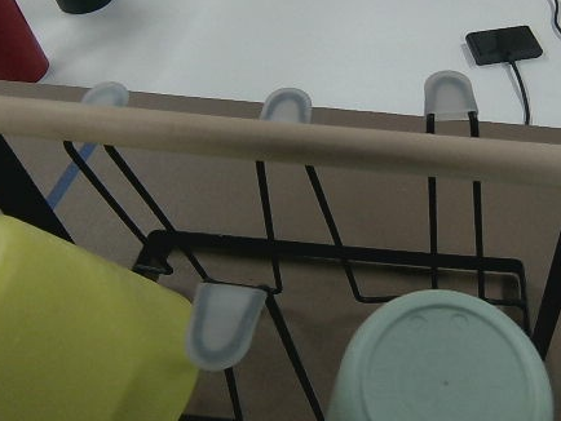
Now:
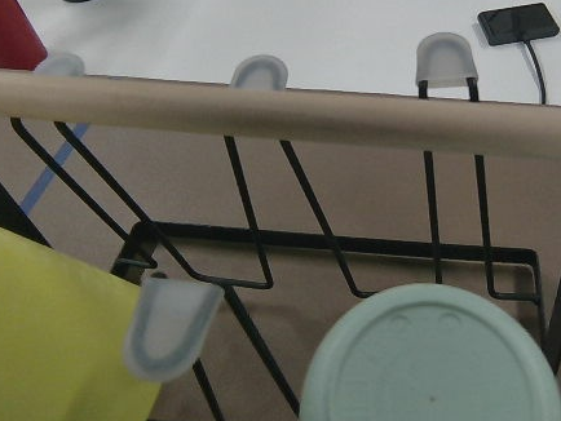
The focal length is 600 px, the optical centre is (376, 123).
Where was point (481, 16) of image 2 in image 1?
[469, 36]
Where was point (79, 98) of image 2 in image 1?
[136, 127]
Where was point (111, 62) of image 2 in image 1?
[113, 74]
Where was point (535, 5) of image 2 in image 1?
[520, 28]
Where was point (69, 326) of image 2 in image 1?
[124, 324]
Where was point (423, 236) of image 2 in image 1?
[421, 247]
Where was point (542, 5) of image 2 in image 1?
[526, 28]
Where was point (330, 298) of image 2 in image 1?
[333, 303]
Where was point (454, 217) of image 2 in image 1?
[444, 227]
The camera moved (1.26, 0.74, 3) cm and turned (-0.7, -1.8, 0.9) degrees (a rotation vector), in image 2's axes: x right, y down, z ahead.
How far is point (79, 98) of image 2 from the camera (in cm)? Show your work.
Same point in image 1: (136, 127)
Lens distortion: small
With the camera's turn undone = (136, 127) rotated by (0.7, 1.8, -0.9) degrees = (158, 123)
Disparity in x = 158 - 79 = 79 px
Pixels from centre = 158 - 376 = -218 px
Depth = (focal length * move right - pixels from centre * move ahead) / disparity = (600 * 1.26 - (-218) * 3) / 79 = (756 - (-654)) / 79 = 1410 / 79 = 17.8 cm
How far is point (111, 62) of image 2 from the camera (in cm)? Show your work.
Same point in image 1: (113, 74)
Lens distortion: small
With the camera's turn undone = (113, 74) rotated by (0.7, 1.8, -0.9) degrees = (134, 71)
Disparity in x = 134 - 111 = 23 px
Pixels from centre = 134 - 376 = -242 px
Depth = (focal length * move right - pixels from centre * move ahead) / disparity = (600 * 1.26 - (-242) * 3) / 23 = (756 - (-726)) / 23 = 1482 / 23 = 64.4 cm
